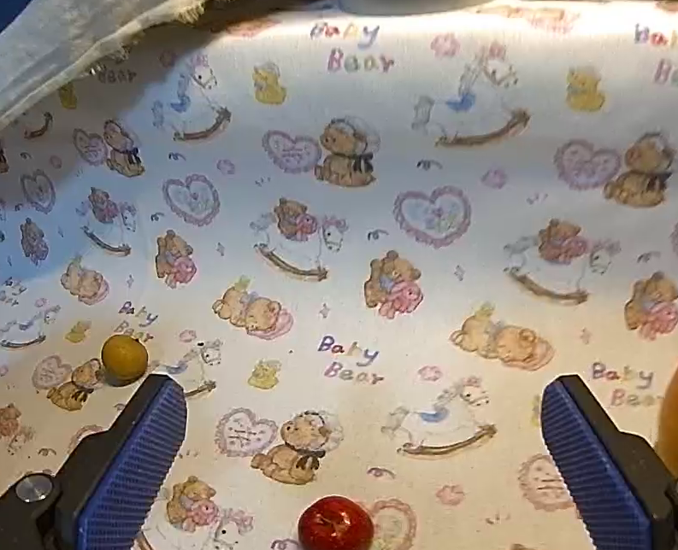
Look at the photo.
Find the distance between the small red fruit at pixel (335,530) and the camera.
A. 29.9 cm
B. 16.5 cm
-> B
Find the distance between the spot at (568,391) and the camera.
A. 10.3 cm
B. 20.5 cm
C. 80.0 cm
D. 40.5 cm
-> A
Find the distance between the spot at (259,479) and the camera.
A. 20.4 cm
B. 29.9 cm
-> A
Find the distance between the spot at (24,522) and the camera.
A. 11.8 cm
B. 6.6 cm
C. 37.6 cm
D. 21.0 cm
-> B
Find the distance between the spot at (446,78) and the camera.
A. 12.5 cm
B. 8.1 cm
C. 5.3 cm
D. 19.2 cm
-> D
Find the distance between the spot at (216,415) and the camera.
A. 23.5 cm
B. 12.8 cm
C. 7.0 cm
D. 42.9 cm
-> A
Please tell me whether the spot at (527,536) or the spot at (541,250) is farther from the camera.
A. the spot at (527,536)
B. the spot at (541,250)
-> B
